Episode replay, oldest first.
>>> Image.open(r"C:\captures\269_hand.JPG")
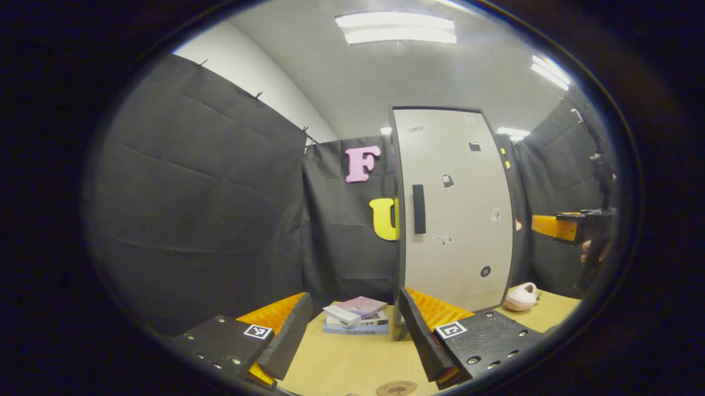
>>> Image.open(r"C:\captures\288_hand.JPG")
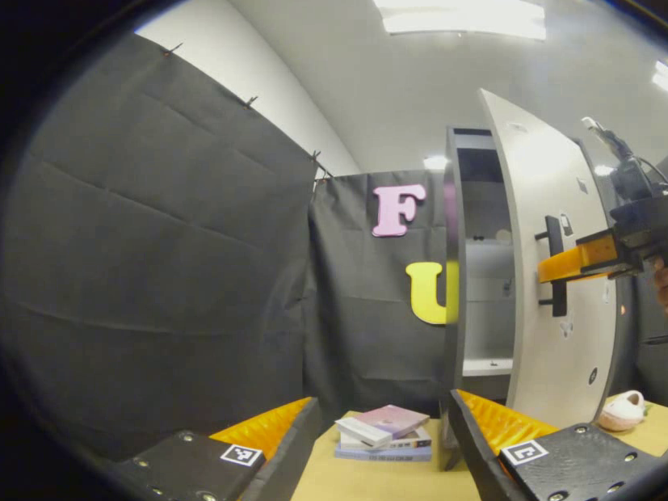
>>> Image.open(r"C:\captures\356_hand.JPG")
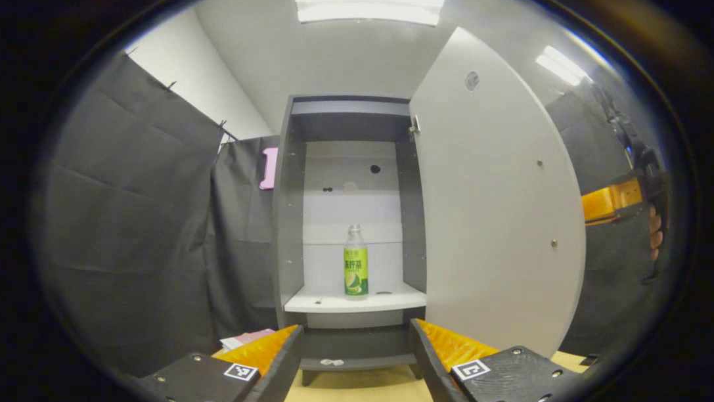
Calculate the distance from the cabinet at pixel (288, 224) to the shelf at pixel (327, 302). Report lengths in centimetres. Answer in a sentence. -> The actual distance between the cabinet at pixel (288, 224) and the shelf at pixel (327, 302) is close to 26.1 centimeters.
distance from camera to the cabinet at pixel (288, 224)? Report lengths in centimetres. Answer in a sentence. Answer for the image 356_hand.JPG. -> Looking through the camera, the cabinet at pixel (288, 224) is about 55.3 centimeters away.
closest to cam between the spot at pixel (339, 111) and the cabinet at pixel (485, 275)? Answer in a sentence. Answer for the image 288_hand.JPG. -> From the camera's viewpoint, the closer of the spot at pixel (339, 111) and the cabinet at pixel (485, 275) is the cabinet at pixel (485, 275).
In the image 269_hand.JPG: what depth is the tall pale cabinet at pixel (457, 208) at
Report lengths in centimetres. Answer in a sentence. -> Along the camera's viewing axis, the tall pale cabinet at pixel (457, 208) is 47.0 centimeters out.
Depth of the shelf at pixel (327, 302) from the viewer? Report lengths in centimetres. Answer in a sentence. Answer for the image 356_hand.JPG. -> From the lens, the shelf at pixel (327, 302) is about 48.7 centimeters away.
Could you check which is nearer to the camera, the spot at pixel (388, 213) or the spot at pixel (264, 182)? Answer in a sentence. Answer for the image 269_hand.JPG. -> Comparing the spot at pixel (388, 213) with the spot at pixel (264, 182), the nearer to the camera is the spot at pixel (264, 182).
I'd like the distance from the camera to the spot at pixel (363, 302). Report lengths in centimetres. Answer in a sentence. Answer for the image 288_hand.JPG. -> The distance from the camera to the spot at pixel (363, 302) is 115.8 centimeters.
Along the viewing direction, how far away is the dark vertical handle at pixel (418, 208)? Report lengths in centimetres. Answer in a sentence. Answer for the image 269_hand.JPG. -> The dark vertical handle at pixel (418, 208) sits 48.8 centimeters from the camera.
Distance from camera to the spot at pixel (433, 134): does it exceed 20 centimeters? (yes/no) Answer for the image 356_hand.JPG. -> yes
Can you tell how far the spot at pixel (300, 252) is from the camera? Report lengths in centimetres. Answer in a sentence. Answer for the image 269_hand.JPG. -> Relative to the camera, the spot at pixel (300, 252) sits at a depth of 111.6 centimeters.
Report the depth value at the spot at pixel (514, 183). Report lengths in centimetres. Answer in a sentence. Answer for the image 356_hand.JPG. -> The distance between the lens and the spot at pixel (514, 183) is 21.5 centimeters.
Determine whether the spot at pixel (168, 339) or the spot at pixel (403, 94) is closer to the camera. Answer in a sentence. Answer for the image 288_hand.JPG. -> Looking at the spot at pixel (168, 339) and the spot at pixel (403, 94), the camera sits closer to the spot at pixel (168, 339).
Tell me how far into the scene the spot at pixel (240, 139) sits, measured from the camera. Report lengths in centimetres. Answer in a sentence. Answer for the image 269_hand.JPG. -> Looking through the camera, the spot at pixel (240, 139) is about 81.1 centimeters away.
